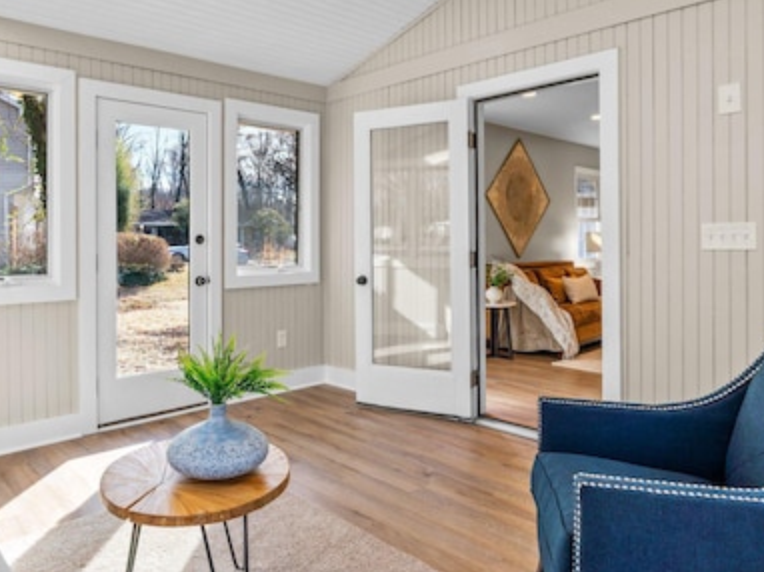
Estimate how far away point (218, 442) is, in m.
1.754
